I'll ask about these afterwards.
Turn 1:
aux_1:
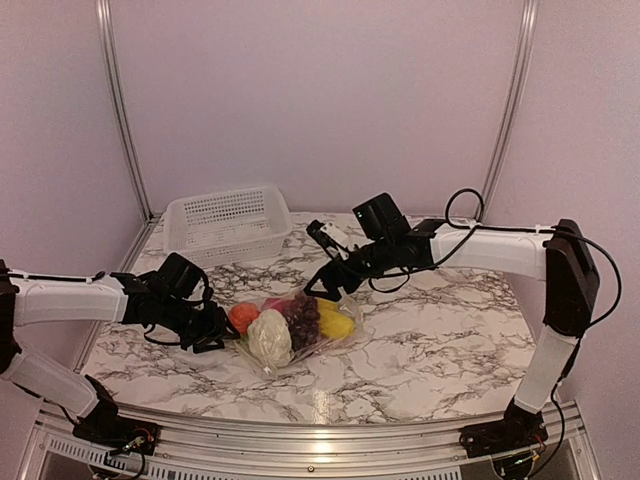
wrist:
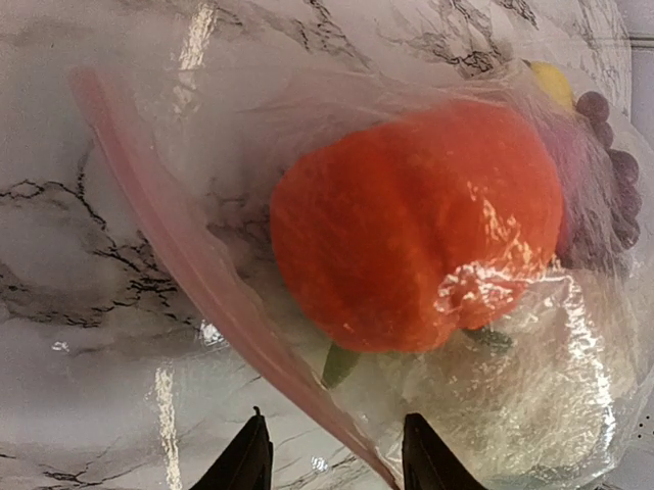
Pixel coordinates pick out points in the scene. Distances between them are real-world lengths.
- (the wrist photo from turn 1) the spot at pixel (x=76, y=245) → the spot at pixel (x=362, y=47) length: 12 cm.
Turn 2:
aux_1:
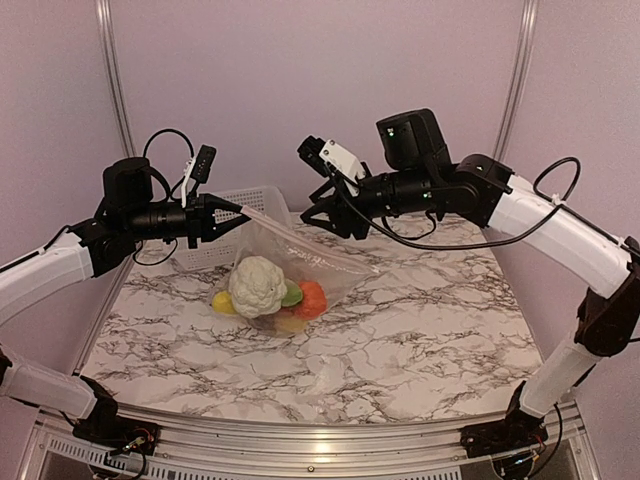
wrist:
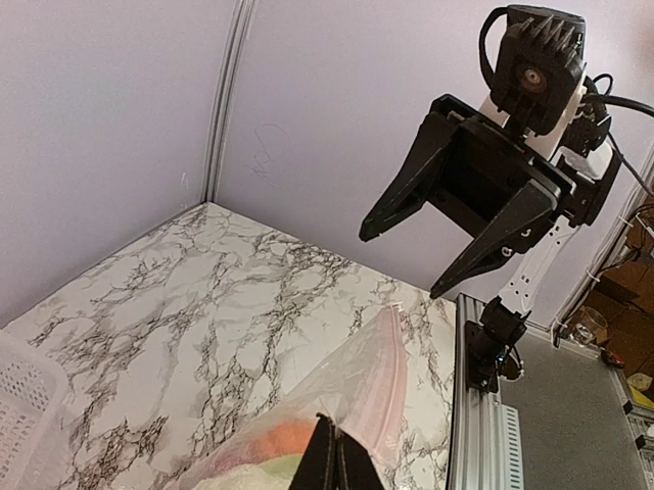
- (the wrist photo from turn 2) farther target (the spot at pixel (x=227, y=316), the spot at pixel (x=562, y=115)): The spot at pixel (x=227, y=316).
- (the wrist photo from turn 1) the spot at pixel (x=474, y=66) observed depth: 16 cm.
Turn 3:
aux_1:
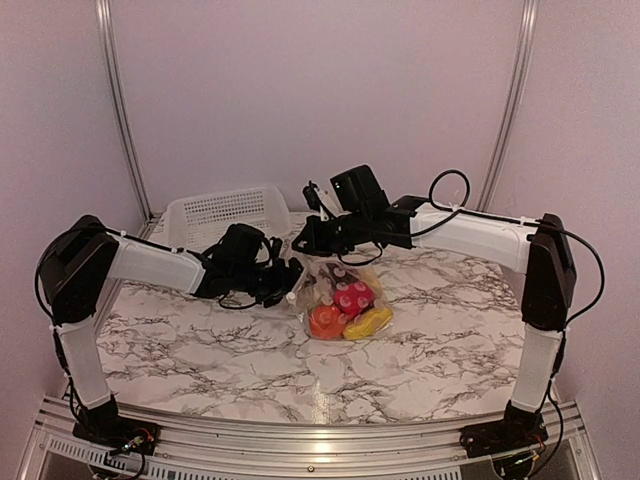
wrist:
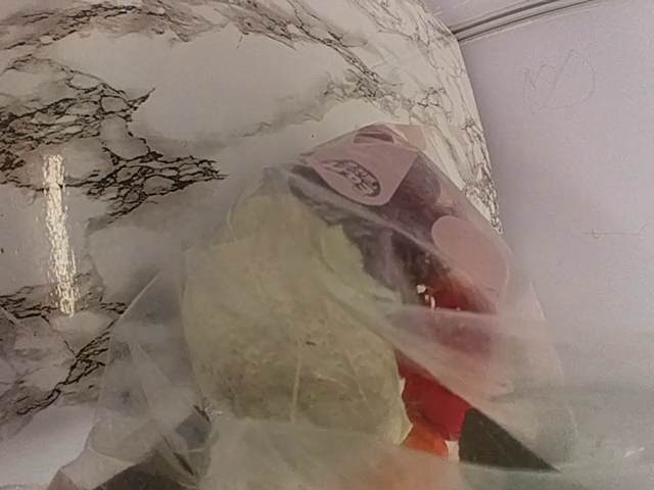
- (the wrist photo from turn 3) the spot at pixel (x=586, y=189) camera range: 51 cm.
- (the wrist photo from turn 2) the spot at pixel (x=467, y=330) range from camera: 70 cm.
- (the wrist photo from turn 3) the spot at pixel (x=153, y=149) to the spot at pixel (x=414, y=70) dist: 34 cm.
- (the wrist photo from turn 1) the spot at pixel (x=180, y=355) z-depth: 11 cm.
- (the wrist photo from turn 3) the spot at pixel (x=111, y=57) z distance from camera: 12 cm.
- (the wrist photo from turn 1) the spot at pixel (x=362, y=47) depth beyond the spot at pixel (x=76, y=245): 4 cm.
